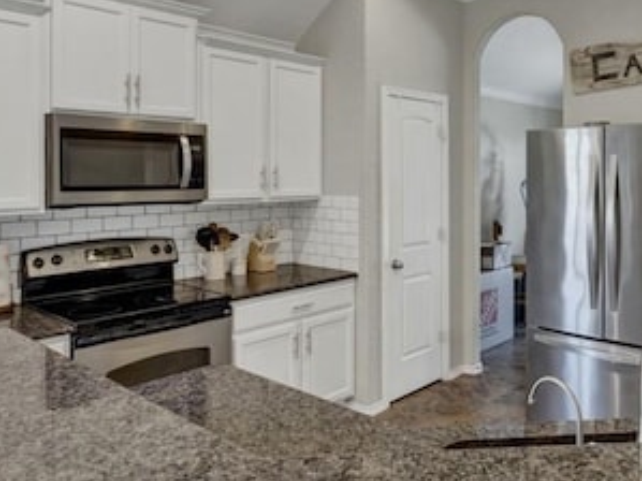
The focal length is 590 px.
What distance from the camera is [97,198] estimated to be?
307 cm

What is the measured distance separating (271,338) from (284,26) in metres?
2.06

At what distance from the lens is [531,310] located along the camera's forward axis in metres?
3.11

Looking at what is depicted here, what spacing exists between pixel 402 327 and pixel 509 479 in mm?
3366

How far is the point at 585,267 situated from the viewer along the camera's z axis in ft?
9.30

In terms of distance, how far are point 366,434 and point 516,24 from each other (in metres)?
4.62

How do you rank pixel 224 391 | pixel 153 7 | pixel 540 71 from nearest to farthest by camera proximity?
1. pixel 224 391
2. pixel 153 7
3. pixel 540 71

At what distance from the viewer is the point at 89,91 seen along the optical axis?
3000mm

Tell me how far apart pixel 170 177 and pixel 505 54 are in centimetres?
400

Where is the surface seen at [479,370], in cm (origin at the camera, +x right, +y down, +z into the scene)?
(125, 99, 456)

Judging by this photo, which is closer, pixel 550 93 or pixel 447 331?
pixel 447 331

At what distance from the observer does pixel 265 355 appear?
3.46 meters

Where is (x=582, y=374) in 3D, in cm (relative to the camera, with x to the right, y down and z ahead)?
(133, 67, 289)

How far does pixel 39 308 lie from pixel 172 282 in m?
0.73

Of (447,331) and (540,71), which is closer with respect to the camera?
(447,331)

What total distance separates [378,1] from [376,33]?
223 mm

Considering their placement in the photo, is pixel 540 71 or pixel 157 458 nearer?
pixel 157 458

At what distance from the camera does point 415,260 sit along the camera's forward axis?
4.10 m

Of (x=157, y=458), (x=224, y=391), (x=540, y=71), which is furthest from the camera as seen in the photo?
(x=540, y=71)

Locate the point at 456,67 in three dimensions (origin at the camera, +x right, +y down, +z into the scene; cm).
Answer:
(105, -133, 429)

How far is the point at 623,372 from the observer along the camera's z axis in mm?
2738

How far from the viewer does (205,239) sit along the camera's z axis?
3784mm

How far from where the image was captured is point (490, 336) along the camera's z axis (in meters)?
5.18
